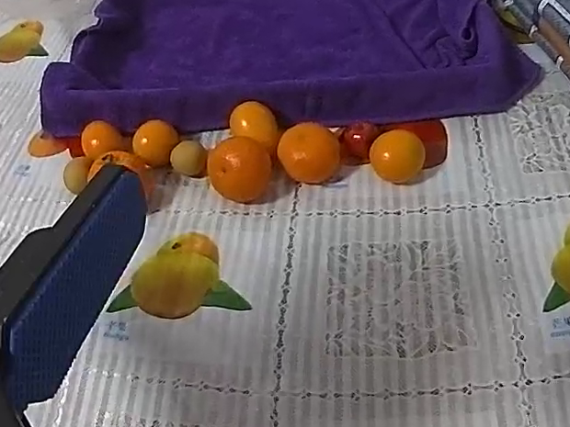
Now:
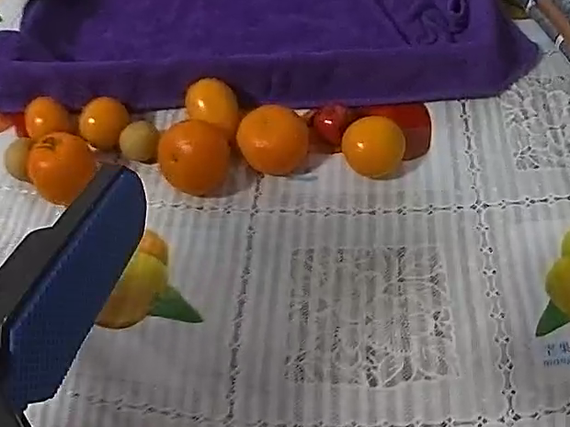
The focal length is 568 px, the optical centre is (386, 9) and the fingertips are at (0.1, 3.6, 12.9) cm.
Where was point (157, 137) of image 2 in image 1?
[205, 154]
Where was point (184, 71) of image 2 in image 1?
[226, 96]
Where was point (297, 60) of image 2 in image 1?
[326, 85]
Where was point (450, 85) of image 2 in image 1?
[463, 103]
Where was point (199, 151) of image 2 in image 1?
[245, 163]
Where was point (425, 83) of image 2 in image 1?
[440, 101]
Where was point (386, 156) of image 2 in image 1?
[409, 165]
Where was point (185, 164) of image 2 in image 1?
[233, 176]
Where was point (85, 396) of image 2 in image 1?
[144, 378]
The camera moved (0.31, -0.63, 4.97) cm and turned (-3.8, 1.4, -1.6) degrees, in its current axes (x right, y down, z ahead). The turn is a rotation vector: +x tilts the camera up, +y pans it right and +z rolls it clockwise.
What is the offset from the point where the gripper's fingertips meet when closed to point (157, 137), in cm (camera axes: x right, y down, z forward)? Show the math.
Match in image 1: (205, 154)
Lens distortion: too large to triangulate
Estimated depth ≈ 31.3 cm
Right of the camera ≈ -13.6 cm
Down from the camera ≈ 7.6 cm
Offset = (right, down, depth) - fingertips = (-13.6, 7.6, 31.3) - (0.1, 3.6, 12.9) = (-13.7, 4.0, 18.4) cm
Would the fingertips close on that exact spot? no
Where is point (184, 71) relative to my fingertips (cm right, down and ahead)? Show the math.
Match in image 1: (226, 96)
Lens distortion: too large to triangulate
Estimated depth ≈ 33.1 cm
Right of the camera ≈ -12.4 cm
Down from the camera ≈ 3.8 cm
Offset = (right, down, depth) - fingertips = (-12.4, 3.8, 33.1) - (0.1, 3.6, 12.9) = (-12.5, 0.2, 20.2) cm
Would the fingertips close on that exact spot? no
